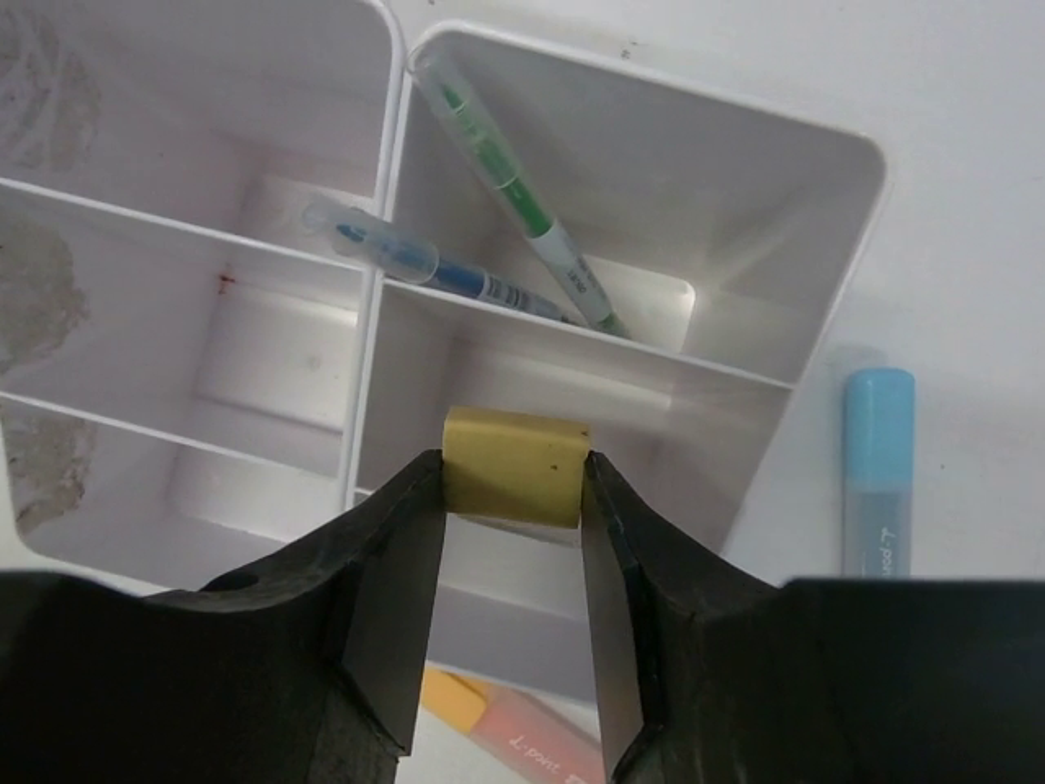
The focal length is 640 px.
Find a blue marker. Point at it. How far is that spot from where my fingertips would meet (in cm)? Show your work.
Where the fingertips would meet: at (511, 469), depth: about 14.9 cm
Blue marker: at (879, 396), depth: about 23.5 cm
Forward = object depth - fingertip depth = 23.5 - 14.9 = 8.6 cm
Right of the fingertips: about 13.3 cm
Down from the fingertips: about -1.6 cm
Total distance = sqrt(forward^2 + right^2 + down^2) = sqrt(8.6^2 + 13.3^2 + (-1.6)^2) = 15.9 cm
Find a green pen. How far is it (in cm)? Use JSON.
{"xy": [448, 90], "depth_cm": 12.5}
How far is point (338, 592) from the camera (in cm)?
7.3
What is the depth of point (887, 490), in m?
0.236
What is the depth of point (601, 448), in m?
0.247
